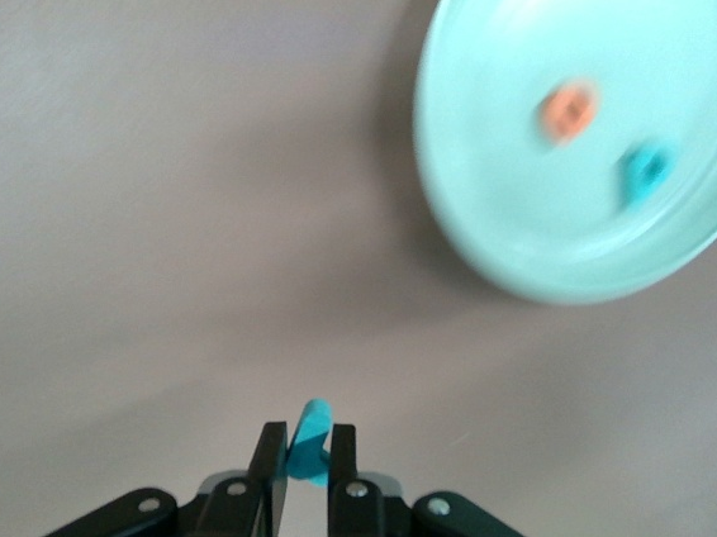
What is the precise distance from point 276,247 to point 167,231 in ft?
0.174

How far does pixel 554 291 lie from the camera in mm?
257

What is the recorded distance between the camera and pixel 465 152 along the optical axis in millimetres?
239

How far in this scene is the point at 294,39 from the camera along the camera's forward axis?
0.218 m

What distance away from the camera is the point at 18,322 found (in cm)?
23.3

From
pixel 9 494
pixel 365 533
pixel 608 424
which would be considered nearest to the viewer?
pixel 365 533

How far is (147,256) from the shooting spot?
23.6cm

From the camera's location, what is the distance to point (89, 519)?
0.339 feet

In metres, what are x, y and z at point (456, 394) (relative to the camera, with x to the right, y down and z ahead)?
(0.059, 0.077, 0.298)

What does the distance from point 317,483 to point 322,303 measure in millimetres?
119

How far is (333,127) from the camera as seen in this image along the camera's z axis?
0.766 feet

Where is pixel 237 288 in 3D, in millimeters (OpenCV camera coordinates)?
(-62, 10, 250)

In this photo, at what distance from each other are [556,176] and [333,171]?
0.382 feet

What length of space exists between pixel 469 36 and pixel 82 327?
0.233 metres

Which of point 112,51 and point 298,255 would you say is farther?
point 298,255

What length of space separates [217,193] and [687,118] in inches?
9.69

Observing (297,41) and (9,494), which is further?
(9,494)

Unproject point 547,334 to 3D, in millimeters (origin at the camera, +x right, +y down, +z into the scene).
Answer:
(114, 40, 297)

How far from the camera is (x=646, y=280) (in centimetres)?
26.4

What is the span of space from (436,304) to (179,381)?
0.147 meters

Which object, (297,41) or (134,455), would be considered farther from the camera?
(134,455)

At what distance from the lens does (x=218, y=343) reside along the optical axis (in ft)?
0.845

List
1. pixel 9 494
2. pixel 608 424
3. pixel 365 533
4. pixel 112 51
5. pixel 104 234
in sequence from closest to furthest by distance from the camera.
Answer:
pixel 365 533 → pixel 112 51 → pixel 104 234 → pixel 9 494 → pixel 608 424
